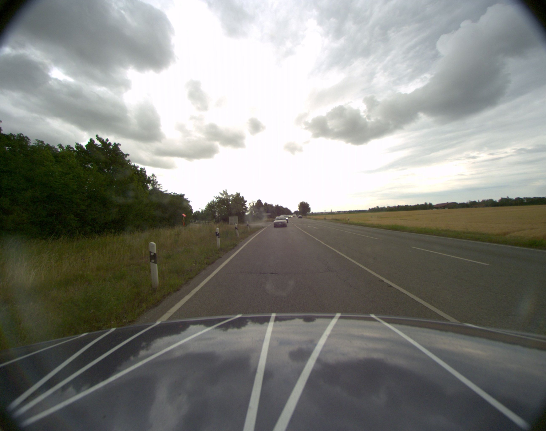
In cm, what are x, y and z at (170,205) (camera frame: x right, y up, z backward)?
(-1255, 140, -2313)

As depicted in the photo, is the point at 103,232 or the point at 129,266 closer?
the point at 129,266

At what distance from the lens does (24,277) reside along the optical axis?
4.90 meters

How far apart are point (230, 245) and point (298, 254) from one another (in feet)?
14.1

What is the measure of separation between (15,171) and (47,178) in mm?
1623

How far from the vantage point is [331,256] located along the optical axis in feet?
24.8

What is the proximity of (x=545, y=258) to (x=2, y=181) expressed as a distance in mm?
23009

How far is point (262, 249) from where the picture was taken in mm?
9355

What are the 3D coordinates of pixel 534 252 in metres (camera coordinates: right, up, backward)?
(10.05, -1.34, -7.40)

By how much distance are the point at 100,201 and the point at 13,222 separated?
4916mm

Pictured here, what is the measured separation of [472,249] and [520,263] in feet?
8.56

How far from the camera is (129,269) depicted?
21.7ft

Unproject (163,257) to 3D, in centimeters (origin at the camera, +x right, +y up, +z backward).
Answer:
(-460, -165, -798)

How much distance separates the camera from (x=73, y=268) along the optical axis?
20.2 ft

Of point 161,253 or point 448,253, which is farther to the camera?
point 161,253

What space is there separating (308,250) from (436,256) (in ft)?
15.8

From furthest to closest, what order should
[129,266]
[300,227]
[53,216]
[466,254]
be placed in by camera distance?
[300,227] → [53,216] → [466,254] → [129,266]

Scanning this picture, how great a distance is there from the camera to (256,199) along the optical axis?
72.3 metres

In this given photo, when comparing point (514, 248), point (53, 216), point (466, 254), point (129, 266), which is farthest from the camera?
point (53, 216)

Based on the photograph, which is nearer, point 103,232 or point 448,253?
point 448,253

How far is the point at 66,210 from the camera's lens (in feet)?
41.2

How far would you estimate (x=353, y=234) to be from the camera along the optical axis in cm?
1531

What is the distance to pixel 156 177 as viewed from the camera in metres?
56.3
